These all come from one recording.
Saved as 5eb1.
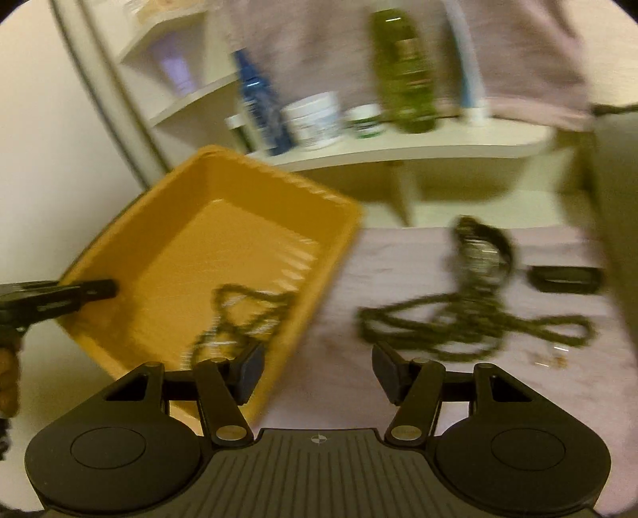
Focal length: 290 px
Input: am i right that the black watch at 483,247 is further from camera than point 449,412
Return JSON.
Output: {"answer": true}
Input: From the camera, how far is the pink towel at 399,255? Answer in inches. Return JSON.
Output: {"answer_in": 11.6}
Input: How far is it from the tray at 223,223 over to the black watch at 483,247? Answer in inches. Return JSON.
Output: {"answer_in": 11.0}
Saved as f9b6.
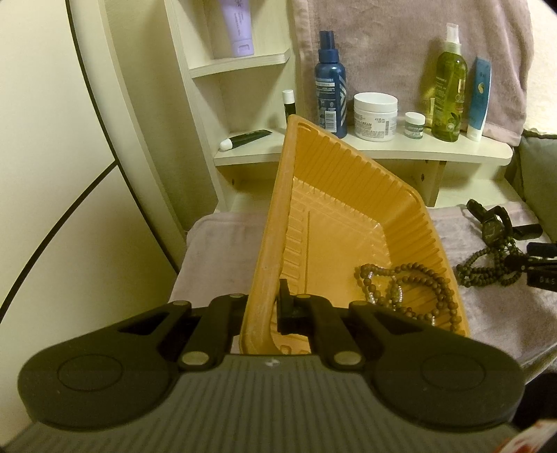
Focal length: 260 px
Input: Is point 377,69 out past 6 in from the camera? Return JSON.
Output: {"answer": true}
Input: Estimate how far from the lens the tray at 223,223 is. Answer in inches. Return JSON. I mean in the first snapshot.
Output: {"answer_in": 13.5}
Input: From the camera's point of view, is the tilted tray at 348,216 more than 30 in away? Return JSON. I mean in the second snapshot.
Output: {"answer": false}
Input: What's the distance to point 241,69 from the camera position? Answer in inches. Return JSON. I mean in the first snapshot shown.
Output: {"answer_in": 11.6}
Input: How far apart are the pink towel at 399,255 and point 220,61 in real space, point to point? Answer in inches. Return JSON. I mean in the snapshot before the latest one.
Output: {"answer_in": 14.8}
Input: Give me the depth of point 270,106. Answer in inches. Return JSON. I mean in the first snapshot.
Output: {"answer_in": 12.7}
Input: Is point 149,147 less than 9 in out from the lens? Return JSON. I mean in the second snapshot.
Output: {"answer": false}
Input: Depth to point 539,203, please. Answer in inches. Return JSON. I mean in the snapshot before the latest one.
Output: {"answer_in": 11.1}
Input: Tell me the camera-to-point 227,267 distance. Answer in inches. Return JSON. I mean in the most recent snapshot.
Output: {"answer_in": 12.9}
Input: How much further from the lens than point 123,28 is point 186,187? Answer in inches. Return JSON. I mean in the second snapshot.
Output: {"answer_in": 8.8}
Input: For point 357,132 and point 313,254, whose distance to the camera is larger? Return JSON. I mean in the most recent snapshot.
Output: {"answer": "point 357,132"}
